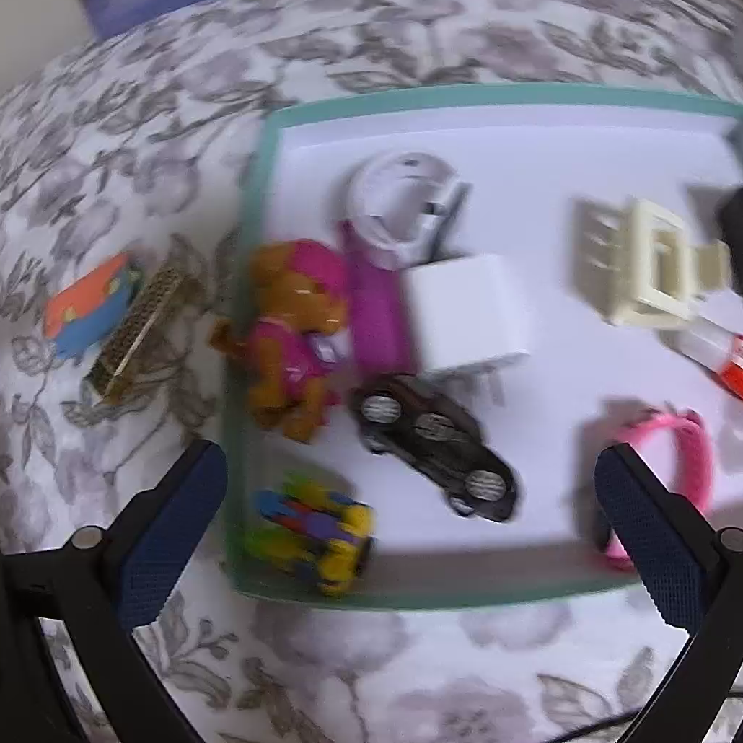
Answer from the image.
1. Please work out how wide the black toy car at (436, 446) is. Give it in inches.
I'd estimate 1.1 inches.
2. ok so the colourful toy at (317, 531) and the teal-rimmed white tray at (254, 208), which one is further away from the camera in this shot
It would be the teal-rimmed white tray.
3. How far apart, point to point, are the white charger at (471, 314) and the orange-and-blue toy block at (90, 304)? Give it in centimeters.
It's about 20.3 centimeters.
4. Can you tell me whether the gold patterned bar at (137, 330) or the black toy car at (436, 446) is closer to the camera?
The black toy car is in front.
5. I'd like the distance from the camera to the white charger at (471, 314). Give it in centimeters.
Roughly 16.5 centimeters from the viewpoint.
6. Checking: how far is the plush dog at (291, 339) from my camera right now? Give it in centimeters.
Approximately 16.6 centimeters.
